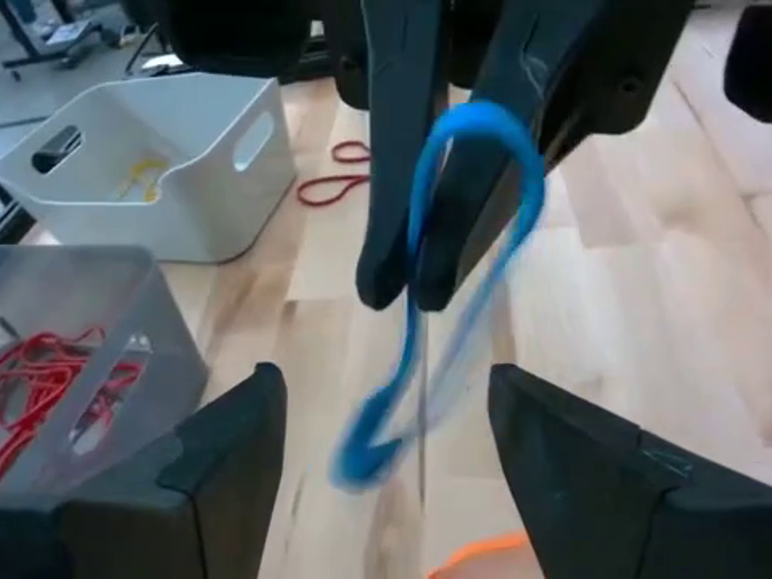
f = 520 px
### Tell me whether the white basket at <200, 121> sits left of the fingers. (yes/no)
yes

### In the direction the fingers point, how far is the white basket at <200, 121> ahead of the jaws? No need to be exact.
Roughly 36 cm.

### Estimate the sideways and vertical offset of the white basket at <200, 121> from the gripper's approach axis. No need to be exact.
Left 13 cm, then up 4 cm.

